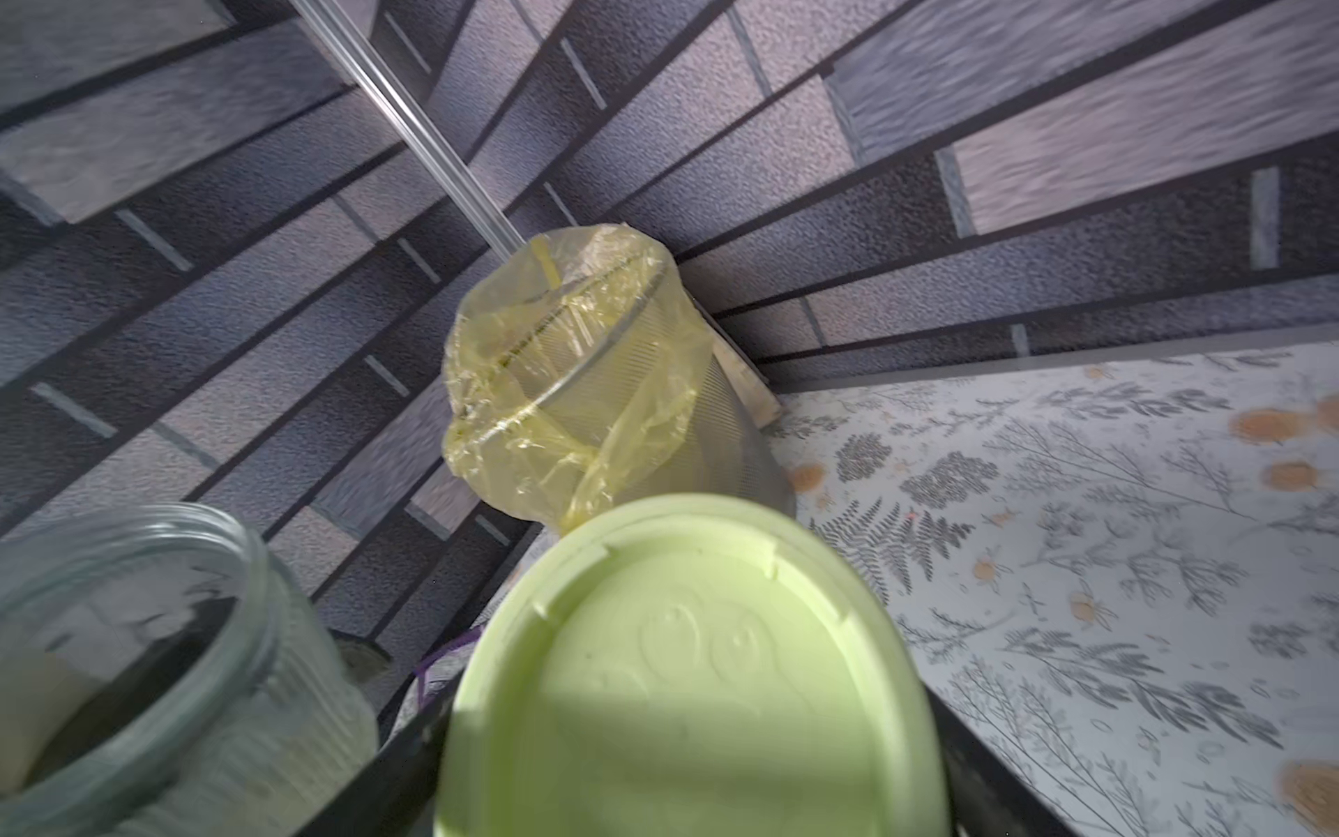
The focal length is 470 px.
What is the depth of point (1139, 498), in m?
0.314
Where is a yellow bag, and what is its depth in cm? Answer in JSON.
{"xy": [551, 344], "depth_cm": 50.6}
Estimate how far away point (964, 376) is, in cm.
47.7
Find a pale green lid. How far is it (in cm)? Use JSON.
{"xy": [690, 687], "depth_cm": 8.1}
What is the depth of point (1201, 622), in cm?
25.6
